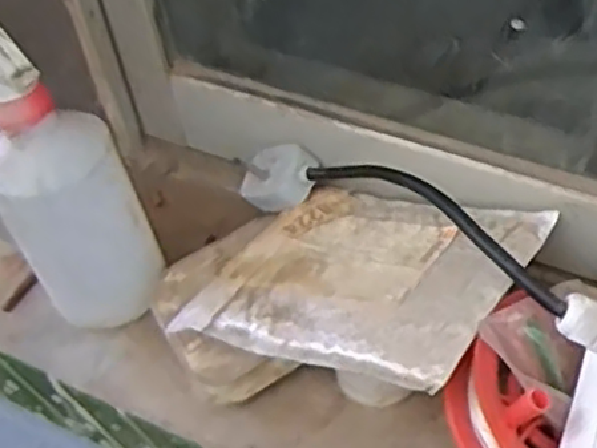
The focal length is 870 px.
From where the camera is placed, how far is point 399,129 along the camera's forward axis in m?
0.526

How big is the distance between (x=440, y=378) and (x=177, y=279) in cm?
21.1

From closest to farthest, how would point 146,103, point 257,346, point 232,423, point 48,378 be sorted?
point 257,346, point 232,423, point 48,378, point 146,103

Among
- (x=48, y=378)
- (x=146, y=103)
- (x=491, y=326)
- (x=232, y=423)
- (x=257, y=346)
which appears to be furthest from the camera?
(x=146, y=103)

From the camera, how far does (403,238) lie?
0.496 metres

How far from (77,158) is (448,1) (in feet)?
0.701

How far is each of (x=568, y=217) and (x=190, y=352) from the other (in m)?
0.226

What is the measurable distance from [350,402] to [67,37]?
0.304 metres

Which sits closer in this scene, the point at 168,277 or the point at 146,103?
the point at 168,277

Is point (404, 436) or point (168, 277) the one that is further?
point (168, 277)

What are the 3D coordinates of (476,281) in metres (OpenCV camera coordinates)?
(0.090, 0.029, 0.437)

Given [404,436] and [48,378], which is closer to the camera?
[404,436]

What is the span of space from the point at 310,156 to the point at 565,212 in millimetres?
171

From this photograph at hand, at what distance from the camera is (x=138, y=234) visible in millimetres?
557

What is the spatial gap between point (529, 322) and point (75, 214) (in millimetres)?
254

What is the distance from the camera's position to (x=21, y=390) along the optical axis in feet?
2.024

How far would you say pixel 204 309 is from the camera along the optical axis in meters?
0.501

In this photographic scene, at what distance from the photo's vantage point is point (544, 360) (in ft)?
1.379

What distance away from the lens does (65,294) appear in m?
0.541

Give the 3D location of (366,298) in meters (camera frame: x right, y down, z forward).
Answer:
(0.035, 0.038, 0.456)

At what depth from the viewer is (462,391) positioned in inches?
16.53

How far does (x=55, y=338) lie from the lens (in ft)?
1.905

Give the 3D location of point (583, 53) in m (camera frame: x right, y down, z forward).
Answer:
(0.171, -0.102, 0.503)
